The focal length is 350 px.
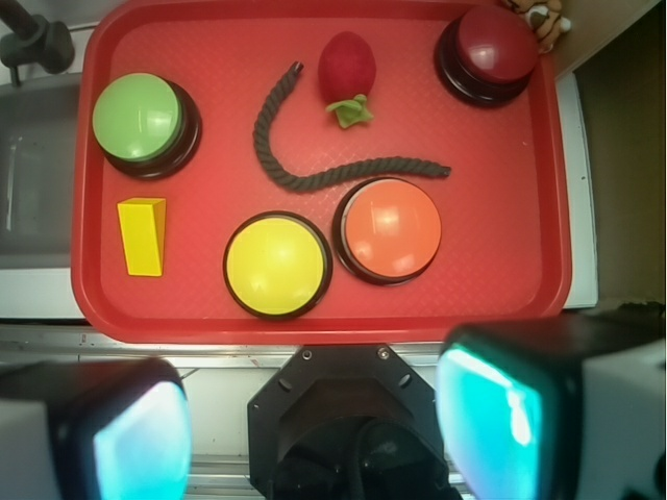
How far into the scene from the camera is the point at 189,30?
28.8 centimetres

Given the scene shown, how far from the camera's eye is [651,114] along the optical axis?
9.03 inches

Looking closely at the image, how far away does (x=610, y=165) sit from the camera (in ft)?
0.90

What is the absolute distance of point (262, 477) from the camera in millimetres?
258

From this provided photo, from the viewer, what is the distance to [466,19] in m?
0.26

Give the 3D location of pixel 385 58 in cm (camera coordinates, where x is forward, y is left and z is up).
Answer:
(29.1, -5.9, 17.0)

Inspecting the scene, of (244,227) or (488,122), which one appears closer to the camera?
(244,227)

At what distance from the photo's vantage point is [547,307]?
0.28 metres

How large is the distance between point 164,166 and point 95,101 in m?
0.09

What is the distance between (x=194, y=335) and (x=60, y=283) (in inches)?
5.07

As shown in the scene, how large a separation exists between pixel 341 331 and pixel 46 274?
10.02 inches

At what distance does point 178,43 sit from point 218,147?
0.10 meters

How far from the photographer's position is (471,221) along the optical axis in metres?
0.29

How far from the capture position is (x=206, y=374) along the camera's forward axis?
0.27 m

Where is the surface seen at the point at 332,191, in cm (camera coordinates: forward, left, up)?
(28.4, -1.3, 5.3)

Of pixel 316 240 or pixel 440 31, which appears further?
pixel 440 31

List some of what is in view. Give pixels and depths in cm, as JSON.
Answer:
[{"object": "orange button", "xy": [389, 230], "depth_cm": 25.0}, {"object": "red plush strawberry", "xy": [348, 65], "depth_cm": 25.1}, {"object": "green button", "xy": [138, 117], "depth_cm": 25.0}, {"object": "yellow button", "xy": [277, 265], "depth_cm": 24.6}, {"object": "yellow wedge block", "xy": [142, 234], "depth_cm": 26.5}, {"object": "red button", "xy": [490, 44], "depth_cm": 26.0}]
